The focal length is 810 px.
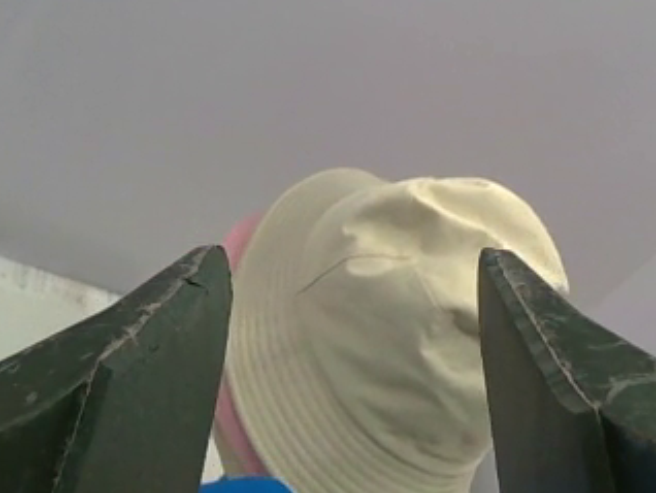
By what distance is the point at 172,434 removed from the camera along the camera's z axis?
114 mm

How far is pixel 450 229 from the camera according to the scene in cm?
48.1

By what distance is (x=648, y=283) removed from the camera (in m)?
1.064

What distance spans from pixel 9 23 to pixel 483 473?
0.868m

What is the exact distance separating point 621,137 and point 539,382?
90.2 centimetres

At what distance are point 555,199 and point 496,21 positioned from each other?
277mm

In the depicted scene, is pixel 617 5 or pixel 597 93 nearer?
pixel 617 5

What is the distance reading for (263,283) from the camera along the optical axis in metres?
0.543

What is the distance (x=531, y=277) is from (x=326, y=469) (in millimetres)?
387

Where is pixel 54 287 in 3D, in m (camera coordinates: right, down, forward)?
(-0.297, 0.043, 0.910)

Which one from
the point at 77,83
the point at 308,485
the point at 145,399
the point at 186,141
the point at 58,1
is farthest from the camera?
the point at 186,141

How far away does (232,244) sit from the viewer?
588 millimetres

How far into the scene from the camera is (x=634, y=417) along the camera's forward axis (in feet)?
0.230

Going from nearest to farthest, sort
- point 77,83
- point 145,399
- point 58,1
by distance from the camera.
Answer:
point 145,399 < point 58,1 < point 77,83

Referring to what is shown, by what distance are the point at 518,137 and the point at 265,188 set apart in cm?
28.8

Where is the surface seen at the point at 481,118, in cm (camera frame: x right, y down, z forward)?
(16.7, -13.9, 86.3)

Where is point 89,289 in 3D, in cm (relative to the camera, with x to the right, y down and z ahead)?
(-26.8, 4.7, 94.0)

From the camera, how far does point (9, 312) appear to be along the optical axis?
0.846 meters

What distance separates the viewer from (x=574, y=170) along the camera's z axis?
945 millimetres

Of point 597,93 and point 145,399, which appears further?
point 597,93

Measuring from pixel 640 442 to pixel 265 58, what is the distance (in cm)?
74.0

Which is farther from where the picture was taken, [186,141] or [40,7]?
[186,141]

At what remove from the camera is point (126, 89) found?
2.527ft
